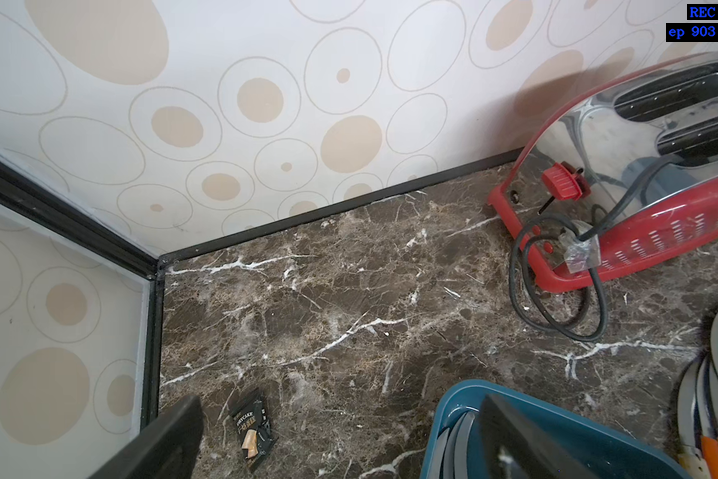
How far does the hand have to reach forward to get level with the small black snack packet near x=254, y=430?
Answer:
6.6 in
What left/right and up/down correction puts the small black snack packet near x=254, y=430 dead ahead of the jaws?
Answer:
left: 4.5 in; down: 10.9 in
